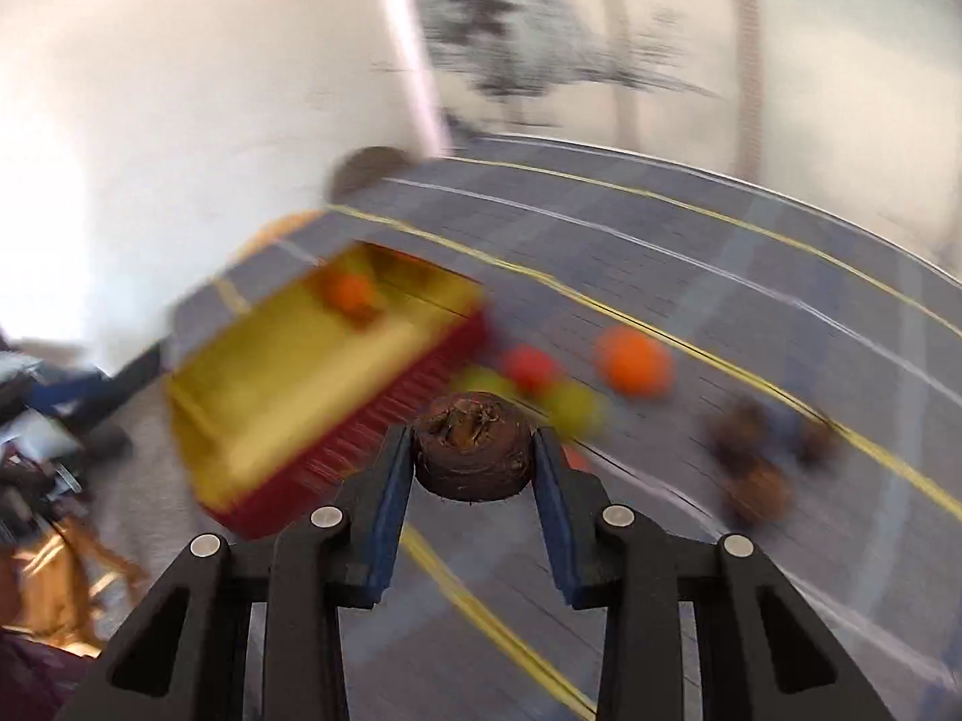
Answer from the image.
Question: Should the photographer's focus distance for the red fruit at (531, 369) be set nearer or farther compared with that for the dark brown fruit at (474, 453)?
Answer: farther

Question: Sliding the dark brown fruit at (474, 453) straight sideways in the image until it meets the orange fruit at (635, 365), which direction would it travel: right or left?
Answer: right

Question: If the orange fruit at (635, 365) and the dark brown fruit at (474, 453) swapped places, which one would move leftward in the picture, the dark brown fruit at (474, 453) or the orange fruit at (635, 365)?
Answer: the orange fruit

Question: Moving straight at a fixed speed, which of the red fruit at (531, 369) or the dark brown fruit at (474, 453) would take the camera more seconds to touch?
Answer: the red fruit

